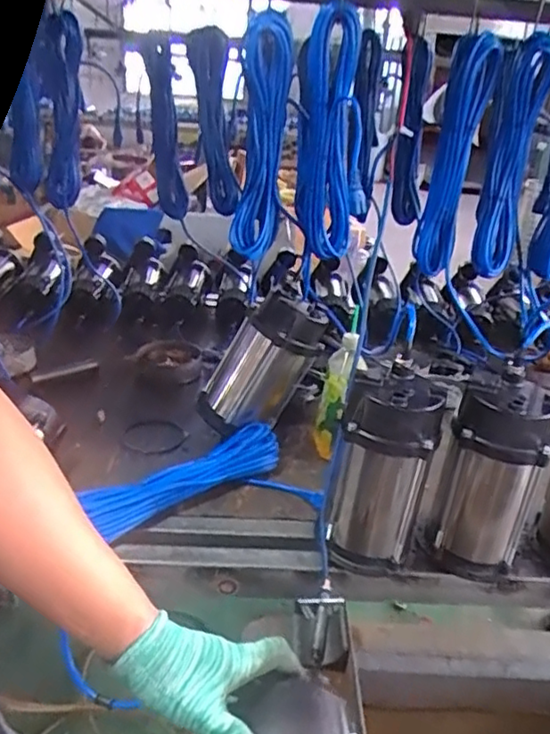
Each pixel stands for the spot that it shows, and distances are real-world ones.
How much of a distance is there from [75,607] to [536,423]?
53.5cm

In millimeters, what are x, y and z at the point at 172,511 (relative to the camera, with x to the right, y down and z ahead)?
(-147, 207, 890)

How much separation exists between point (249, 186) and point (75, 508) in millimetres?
624

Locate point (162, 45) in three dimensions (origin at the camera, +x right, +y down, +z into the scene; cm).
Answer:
(-21.7, -62.3, 119.1)

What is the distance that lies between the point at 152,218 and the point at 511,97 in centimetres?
141.7

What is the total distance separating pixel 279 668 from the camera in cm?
54.3

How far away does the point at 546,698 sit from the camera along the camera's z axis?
0.744 metres

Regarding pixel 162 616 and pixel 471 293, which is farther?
pixel 471 293

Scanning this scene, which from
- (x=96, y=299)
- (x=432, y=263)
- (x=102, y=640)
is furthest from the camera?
(x=96, y=299)

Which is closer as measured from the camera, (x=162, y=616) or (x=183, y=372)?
(x=162, y=616)

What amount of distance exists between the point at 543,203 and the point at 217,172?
617 millimetres

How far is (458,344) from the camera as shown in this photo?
1.488 m

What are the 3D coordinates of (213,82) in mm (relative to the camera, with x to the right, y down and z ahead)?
(-115, -533, 1154)

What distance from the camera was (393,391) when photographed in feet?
2.412

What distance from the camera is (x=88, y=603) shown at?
1.530ft

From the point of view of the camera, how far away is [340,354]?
103.0cm

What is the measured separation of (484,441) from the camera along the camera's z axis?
29.07 inches

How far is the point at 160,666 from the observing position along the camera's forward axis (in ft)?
1.585

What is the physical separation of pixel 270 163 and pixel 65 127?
1.709ft

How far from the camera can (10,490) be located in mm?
440

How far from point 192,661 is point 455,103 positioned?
79.8cm

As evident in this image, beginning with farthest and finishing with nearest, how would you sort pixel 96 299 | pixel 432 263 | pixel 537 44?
pixel 96 299 > pixel 432 263 > pixel 537 44
